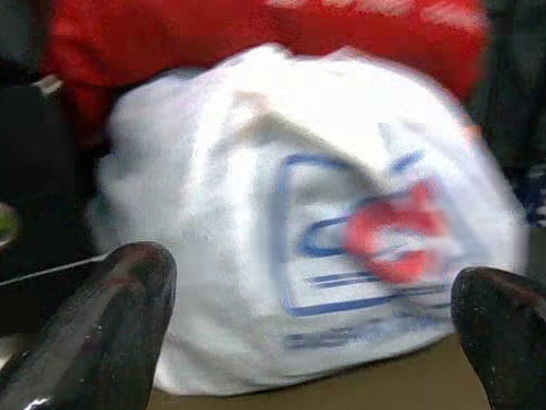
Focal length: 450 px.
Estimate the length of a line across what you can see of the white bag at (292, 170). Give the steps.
Actual size ≈ 23.5 cm
Edge pixels: (257, 49), (349, 366)
Apparent size = sqrt((349 - 257)^2 + (366 - 49)^2) = 330 px
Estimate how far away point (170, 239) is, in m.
0.26
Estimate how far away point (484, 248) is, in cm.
33.8
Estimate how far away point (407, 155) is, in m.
0.31
